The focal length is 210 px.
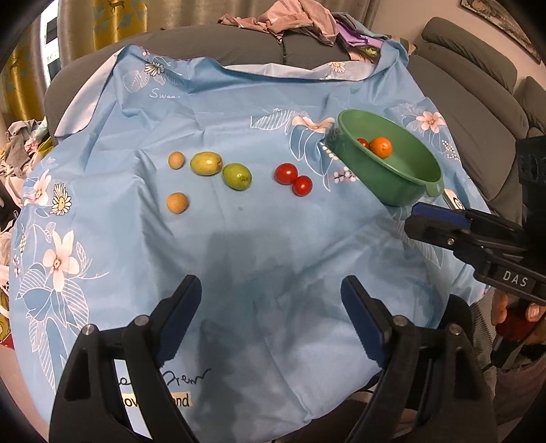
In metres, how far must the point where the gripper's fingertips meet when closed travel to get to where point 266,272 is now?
0.085

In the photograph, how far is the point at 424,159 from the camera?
314 millimetres

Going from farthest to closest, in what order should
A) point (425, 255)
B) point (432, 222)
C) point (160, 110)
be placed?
point (160, 110)
point (425, 255)
point (432, 222)

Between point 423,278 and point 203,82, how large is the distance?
0.628m

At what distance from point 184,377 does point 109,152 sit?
332 mm

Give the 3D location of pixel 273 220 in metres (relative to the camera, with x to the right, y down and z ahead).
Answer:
(0.000, -0.002, 0.254)

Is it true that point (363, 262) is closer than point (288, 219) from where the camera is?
Yes

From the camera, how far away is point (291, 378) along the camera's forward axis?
0.487ft

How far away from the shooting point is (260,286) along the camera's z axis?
7.92 inches

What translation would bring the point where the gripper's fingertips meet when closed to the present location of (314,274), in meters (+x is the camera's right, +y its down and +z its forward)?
(0.040, 0.015, 0.068)

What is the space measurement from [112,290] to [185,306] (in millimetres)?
159

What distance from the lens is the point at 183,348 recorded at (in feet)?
0.438

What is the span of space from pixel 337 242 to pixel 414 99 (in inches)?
30.23

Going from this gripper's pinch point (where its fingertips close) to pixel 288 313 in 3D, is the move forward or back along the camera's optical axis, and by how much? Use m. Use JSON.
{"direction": "forward", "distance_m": 0.046}

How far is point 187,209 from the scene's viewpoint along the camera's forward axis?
247 millimetres

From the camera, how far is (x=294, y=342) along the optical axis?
0.541ft

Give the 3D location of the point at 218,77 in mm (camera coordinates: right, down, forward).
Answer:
(-151, -396, 453)

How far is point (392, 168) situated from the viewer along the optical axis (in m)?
0.228

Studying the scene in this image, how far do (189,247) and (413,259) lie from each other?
0.271m

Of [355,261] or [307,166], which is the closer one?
[355,261]

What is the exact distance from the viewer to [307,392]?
5.63 inches

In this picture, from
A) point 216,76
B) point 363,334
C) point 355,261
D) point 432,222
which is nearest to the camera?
point 363,334

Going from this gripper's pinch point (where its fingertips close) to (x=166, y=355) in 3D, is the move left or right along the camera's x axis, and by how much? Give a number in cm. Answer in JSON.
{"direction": "left", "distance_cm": 4.2}

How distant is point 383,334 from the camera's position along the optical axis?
0.208 feet

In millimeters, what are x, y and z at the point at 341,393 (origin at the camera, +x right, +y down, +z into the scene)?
(65, 164, 144)

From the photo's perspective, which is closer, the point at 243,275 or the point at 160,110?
the point at 243,275

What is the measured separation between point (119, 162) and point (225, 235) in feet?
0.668
